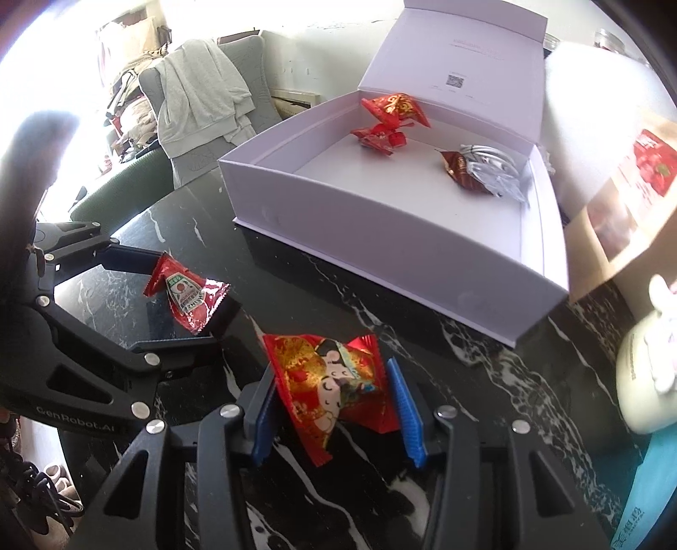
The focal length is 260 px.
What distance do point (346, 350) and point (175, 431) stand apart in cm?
7.8

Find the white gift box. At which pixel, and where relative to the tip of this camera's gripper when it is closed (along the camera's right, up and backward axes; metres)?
(394, 250), offset (0.029, 0.059, -0.004)

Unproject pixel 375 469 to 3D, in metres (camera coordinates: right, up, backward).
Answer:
(0.019, -0.086, -0.104)

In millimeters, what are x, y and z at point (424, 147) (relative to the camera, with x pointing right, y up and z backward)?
(104, 171, -260)

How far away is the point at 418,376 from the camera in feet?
0.424

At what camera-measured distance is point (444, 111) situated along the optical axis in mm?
222

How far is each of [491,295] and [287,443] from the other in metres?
0.127

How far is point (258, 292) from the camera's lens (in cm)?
16.1

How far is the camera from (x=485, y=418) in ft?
0.372

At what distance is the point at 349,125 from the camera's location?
0.872ft

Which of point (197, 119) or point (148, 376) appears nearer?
point (148, 376)

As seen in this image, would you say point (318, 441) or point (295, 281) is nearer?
point (318, 441)

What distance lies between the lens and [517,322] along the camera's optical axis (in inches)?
4.69

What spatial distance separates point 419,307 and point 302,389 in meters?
0.091

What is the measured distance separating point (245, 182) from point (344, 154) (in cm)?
13.9

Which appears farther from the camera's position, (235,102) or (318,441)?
(235,102)

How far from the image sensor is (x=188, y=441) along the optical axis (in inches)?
2.43

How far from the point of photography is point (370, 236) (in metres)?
0.135
